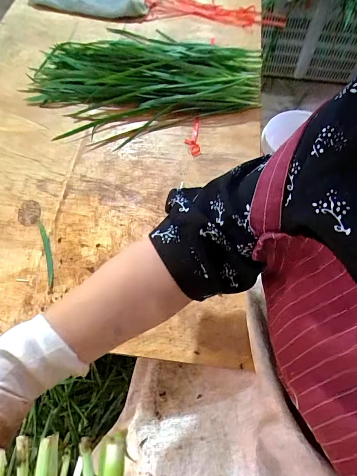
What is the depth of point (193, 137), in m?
0.550
